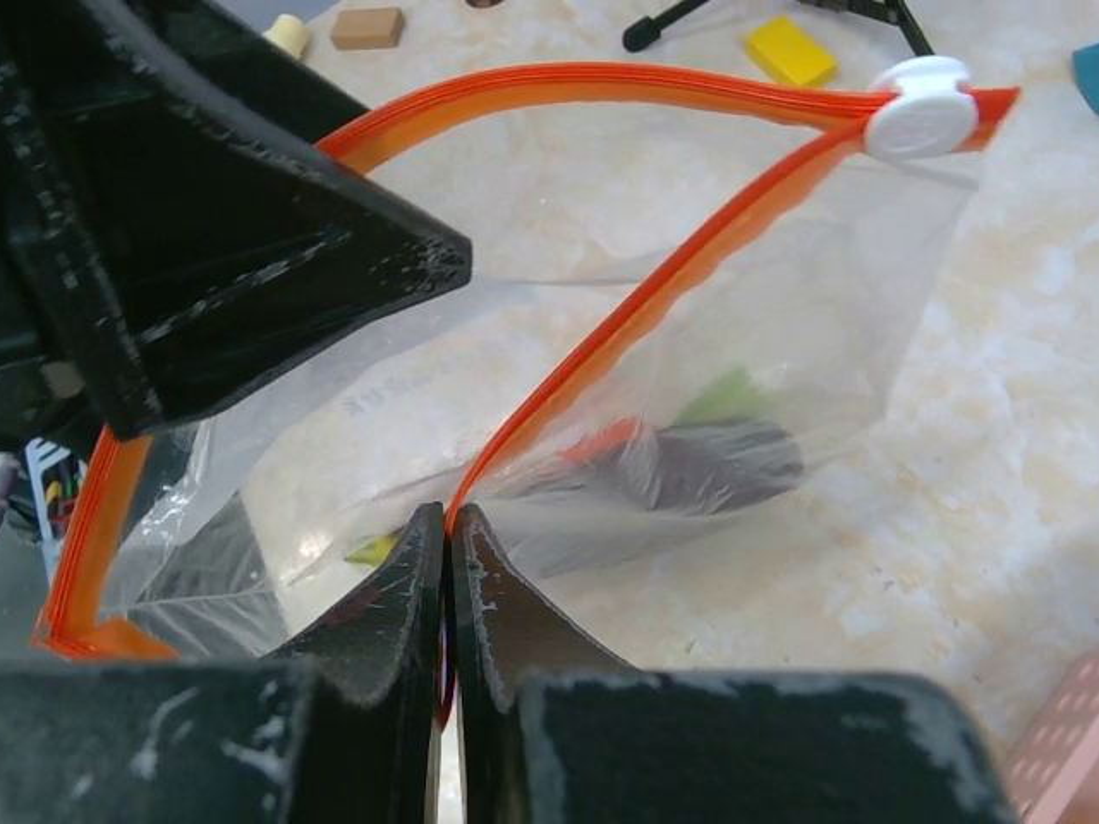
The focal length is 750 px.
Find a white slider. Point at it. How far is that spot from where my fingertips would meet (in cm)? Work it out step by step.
Where the fingertips would meet: at (451, 519), depth ≈ 14.9 cm
White slider: at (919, 107), depth ≈ 12.0 cm
Forward = object depth - fingertip depth = 12.0 - 14.9 = -2.9 cm
Right of the fingertips ≈ 7.7 cm
Down from the fingertips ≈ -7.1 cm
Straight-line distance = √(forward² + right² + down²) = √((-2.9)² + 7.7² + (-7.1)²) = 10.9 cm
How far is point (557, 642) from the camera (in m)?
0.081
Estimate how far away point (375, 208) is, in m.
0.144
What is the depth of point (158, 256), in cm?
13.1
